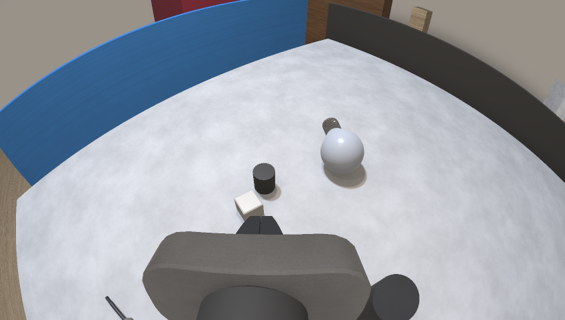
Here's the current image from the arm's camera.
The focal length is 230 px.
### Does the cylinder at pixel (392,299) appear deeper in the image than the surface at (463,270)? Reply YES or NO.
NO.

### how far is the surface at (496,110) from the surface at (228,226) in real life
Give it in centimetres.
69.1 cm.

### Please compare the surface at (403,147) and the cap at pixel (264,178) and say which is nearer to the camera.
The cap at pixel (264,178).

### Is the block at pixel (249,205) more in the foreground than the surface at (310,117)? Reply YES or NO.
YES.

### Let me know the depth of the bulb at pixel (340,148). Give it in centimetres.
27.9 cm.

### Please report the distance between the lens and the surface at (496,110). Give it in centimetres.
42.5 cm.

